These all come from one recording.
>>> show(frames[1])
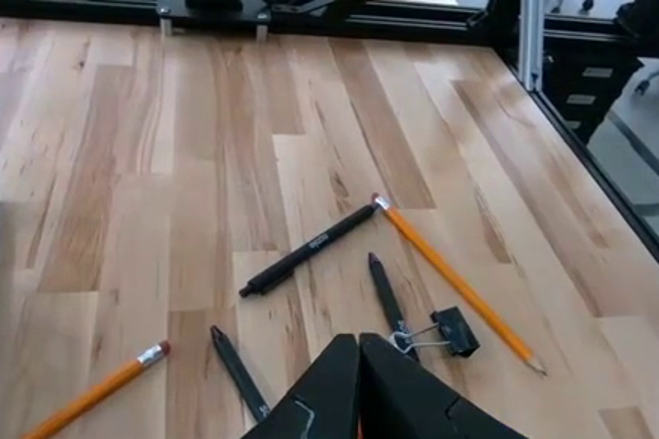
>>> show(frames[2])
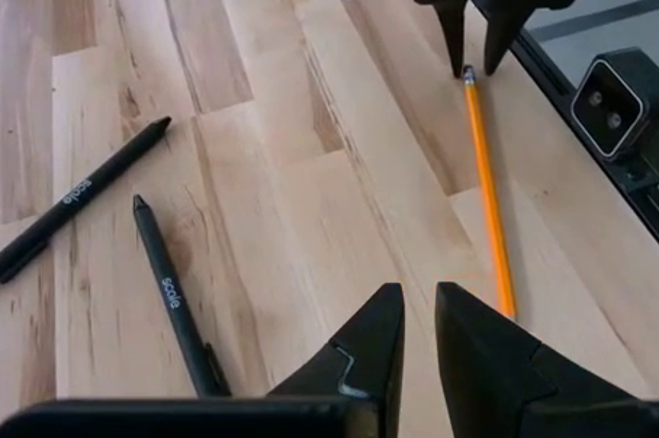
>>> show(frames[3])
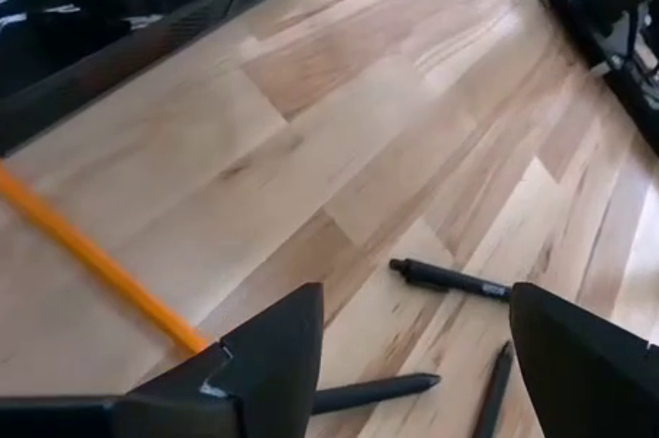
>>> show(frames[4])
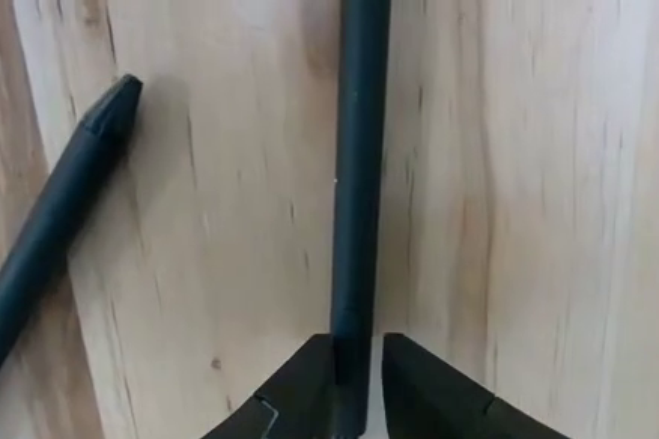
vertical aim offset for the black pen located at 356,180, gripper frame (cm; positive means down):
-4
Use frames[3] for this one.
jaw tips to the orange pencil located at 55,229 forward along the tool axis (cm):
6
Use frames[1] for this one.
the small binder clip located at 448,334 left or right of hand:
right
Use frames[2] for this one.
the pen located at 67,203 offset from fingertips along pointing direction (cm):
16
